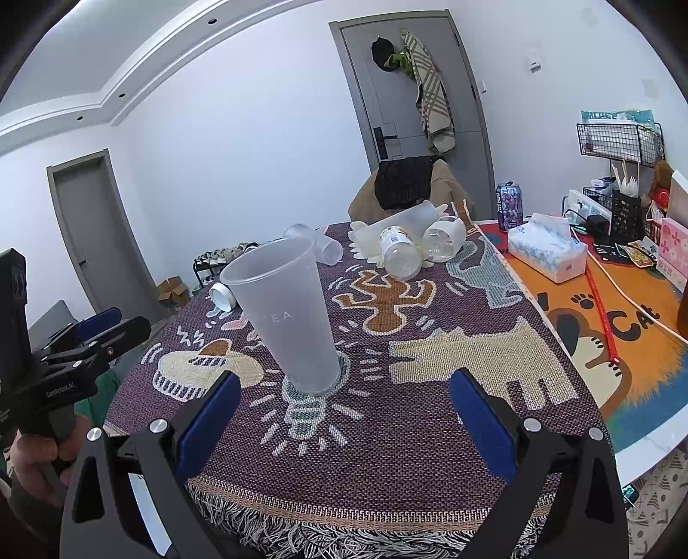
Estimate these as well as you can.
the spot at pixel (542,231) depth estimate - 34.6 cm.
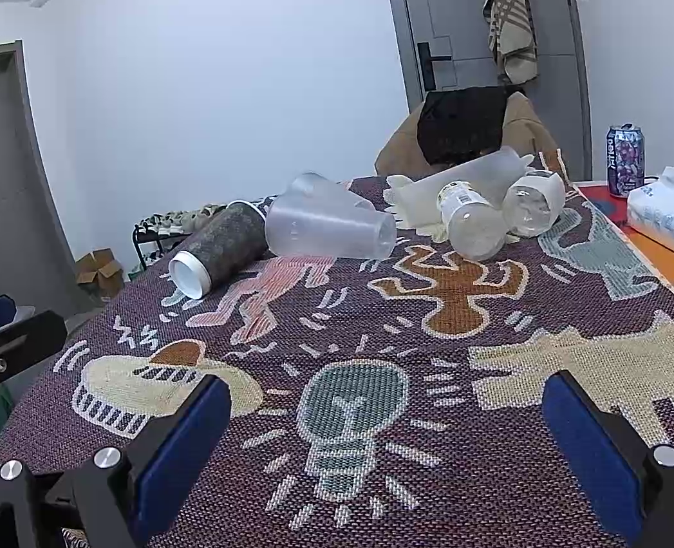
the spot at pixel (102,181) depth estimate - 224.6 cm.
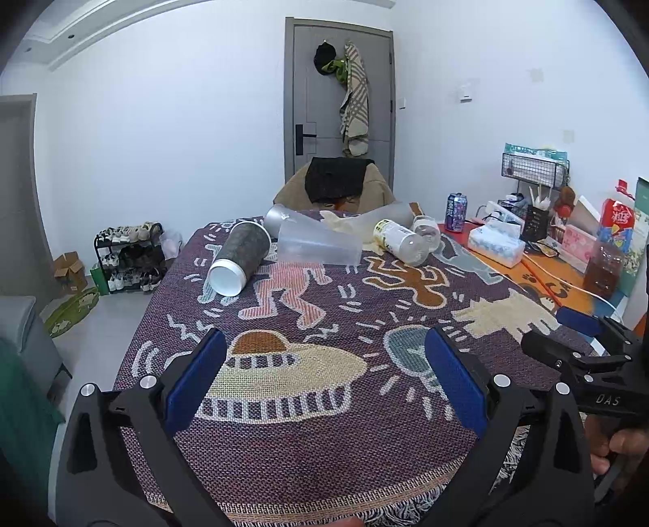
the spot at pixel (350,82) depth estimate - 145.6 cm.
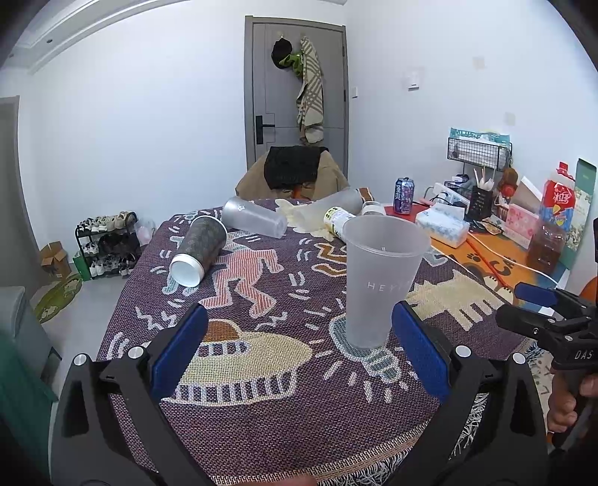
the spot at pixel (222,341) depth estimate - 26.9 cm.
